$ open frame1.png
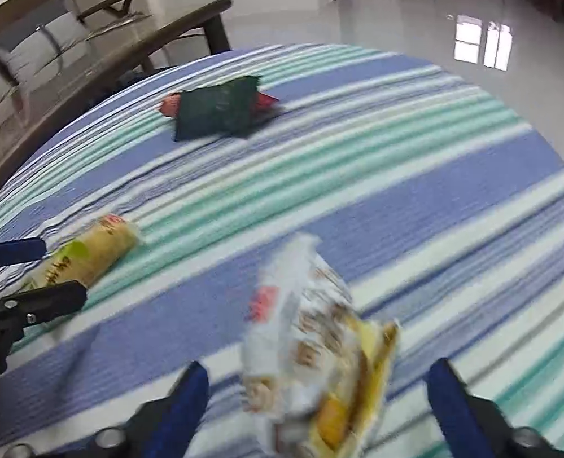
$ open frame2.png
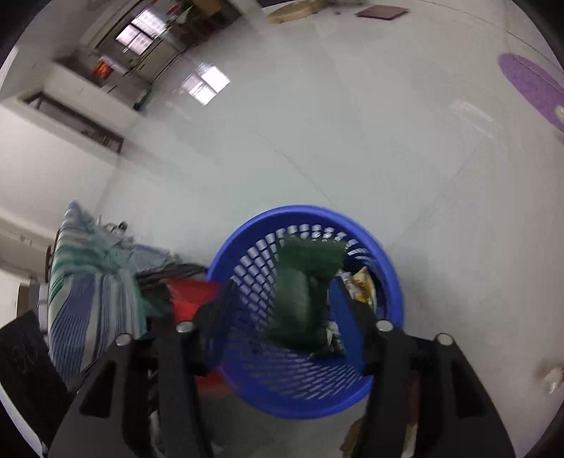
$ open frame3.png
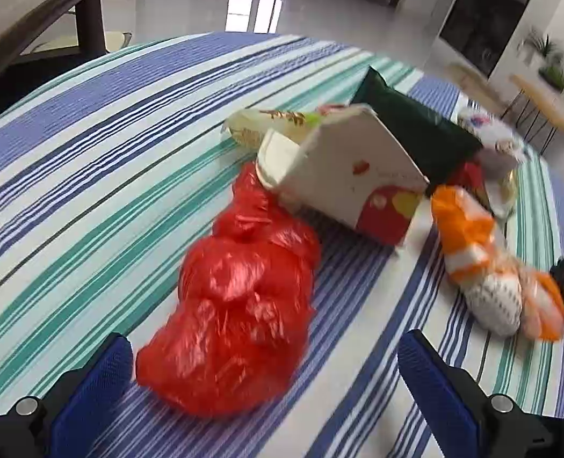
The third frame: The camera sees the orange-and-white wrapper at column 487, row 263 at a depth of 14.1 cm.
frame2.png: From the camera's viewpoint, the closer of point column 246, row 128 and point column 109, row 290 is point column 109, row 290.
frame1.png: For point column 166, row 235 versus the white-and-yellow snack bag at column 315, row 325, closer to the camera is the white-and-yellow snack bag at column 315, row 325.
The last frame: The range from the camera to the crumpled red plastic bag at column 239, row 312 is 9.7 cm.
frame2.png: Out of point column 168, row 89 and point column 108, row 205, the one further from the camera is point column 168, row 89.
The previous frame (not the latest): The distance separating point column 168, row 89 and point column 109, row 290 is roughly 297.8 cm.
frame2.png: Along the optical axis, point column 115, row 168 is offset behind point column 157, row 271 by 159.9 cm.
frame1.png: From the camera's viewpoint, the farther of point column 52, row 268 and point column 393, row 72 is point column 393, row 72.
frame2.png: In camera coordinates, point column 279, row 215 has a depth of 27.1 cm.
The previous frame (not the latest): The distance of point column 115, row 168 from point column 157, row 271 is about 256.0 cm.
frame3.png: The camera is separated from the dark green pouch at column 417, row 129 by 17.3 cm.
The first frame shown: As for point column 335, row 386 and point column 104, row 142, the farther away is point column 104, row 142.
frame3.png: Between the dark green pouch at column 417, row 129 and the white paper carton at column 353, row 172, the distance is 7.8 cm.
